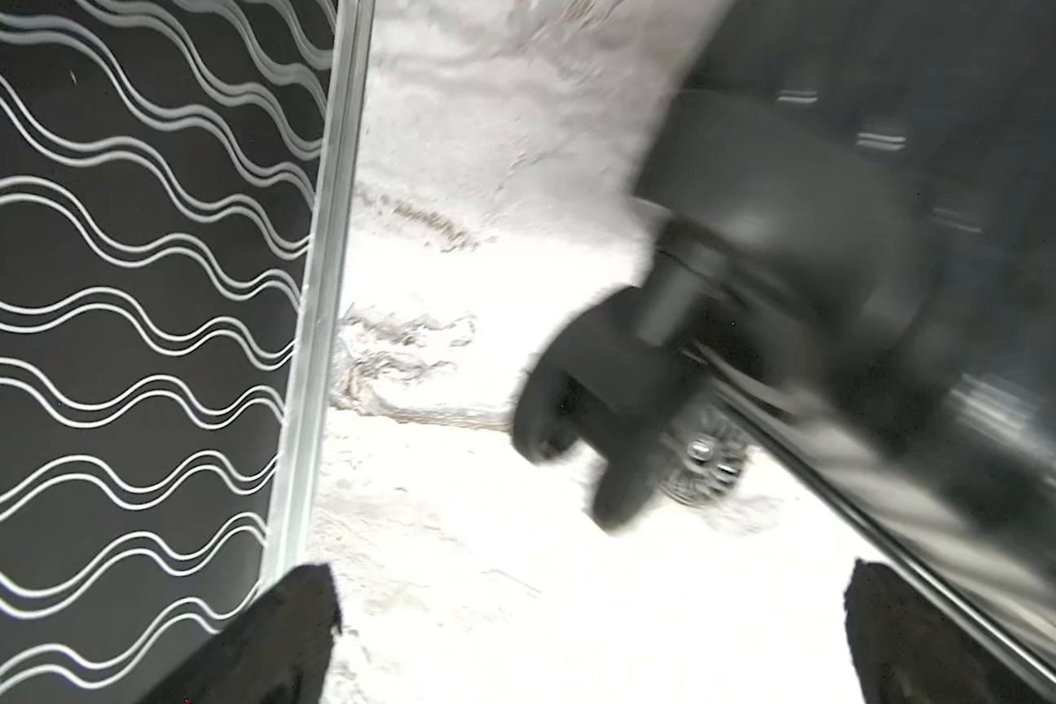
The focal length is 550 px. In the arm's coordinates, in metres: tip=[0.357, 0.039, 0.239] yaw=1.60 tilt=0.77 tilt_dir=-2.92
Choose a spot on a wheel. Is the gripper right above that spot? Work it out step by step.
Wheel: at (621, 386)
Going straight down, the gripper lands at: (674, 506)
Error right in the image ~ 0.000 m
Error up in the image ~ 0.039 m
Image right, in the arm's axes = (cos(yaw), sin(yaw)) = (cos(1.60), sin(1.60)) = (-0.029, 1.000)
Image up, in the arm's axes = (-sin(yaw), cos(yaw)) = (-1.000, -0.029)
Move = error right * image right + error up * image up = 0.000 * (-0.029, 1.000) + 0.039 * (-1.000, -0.029) = (-0.039, -0.001) m
Target = tip + move = (0.357, 0.039) + (-0.039, -0.001) = (0.318, 0.038) m
Length of the move = sqrt((-0.039)**2 + (-0.001)**2) = 0.039 m
Lined up (within 0.02 m)? 0.039 >= 0.02, so no
